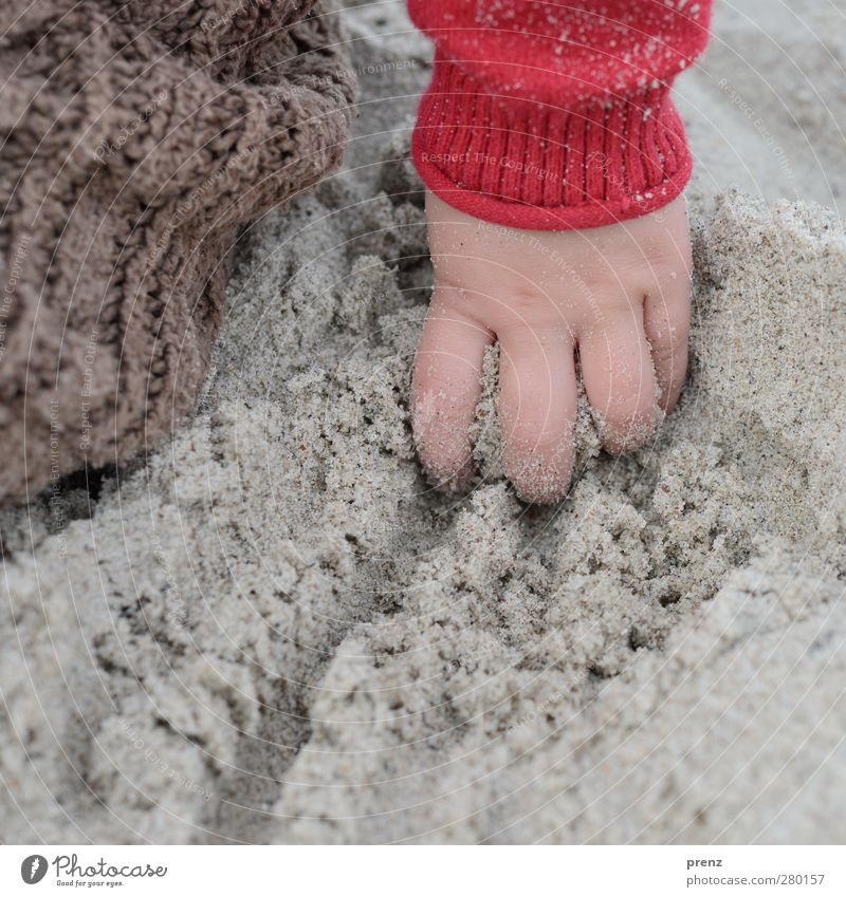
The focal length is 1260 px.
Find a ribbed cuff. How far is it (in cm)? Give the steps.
Location: (548, 154)
Edge pixels: (412, 144), (692, 167)
Span in the image = √((692 - 412)² + (167 - 144)²) = 281 px
Actual span ≈ 6.0 cm
Depth = focal length × actual span / span in the image = 1260 × 6.0 / 281 = 26.9 cm
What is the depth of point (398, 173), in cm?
33.4
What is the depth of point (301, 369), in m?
0.30
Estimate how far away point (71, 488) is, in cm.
26.4
